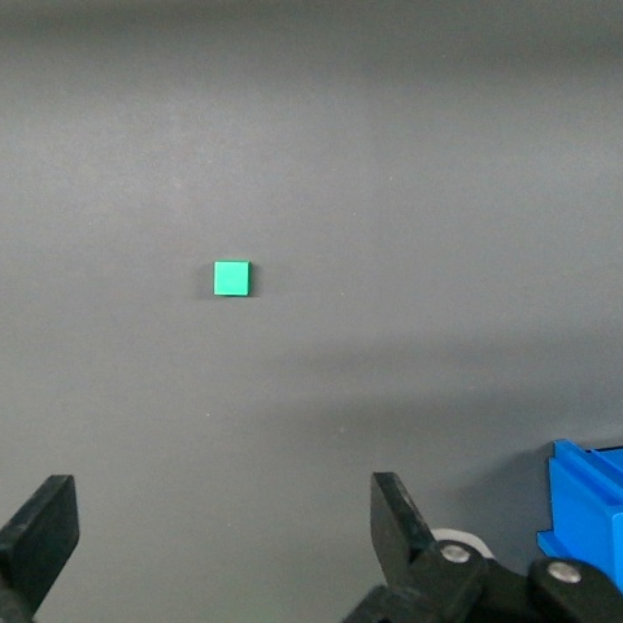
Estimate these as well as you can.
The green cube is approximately four centimetres in width.
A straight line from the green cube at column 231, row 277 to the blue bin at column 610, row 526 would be forty-two centimetres long.
